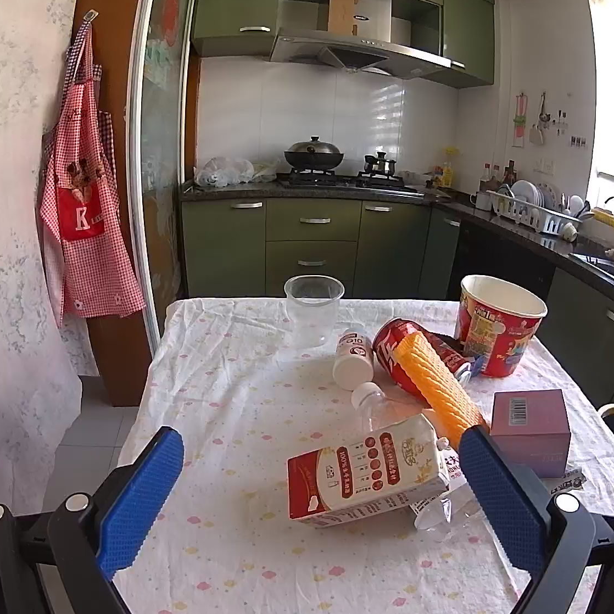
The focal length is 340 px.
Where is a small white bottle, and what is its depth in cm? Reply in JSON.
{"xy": [353, 359], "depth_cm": 36.7}
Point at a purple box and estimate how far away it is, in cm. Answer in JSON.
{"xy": [531, 423], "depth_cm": 24.7}
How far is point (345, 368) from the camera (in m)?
0.37
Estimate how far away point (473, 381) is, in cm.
41.2
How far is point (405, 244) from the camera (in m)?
1.69
